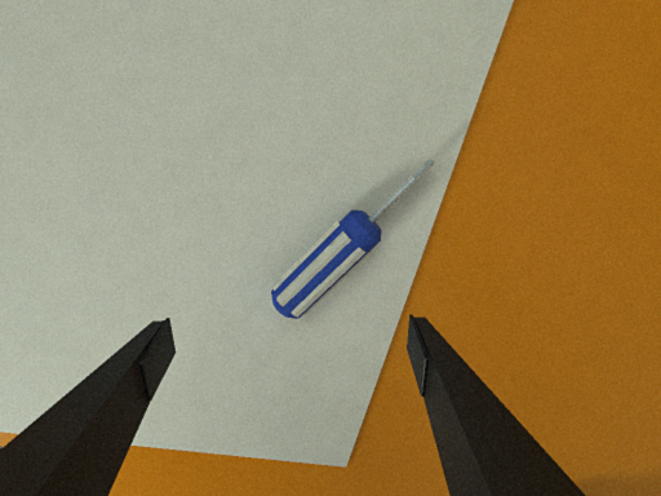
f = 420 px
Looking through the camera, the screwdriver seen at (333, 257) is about 6.9 in away.
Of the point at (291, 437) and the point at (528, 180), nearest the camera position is the point at (528, 180).
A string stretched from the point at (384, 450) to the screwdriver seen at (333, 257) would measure 5.9 in.
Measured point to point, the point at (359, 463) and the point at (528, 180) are 7.6 in apart.
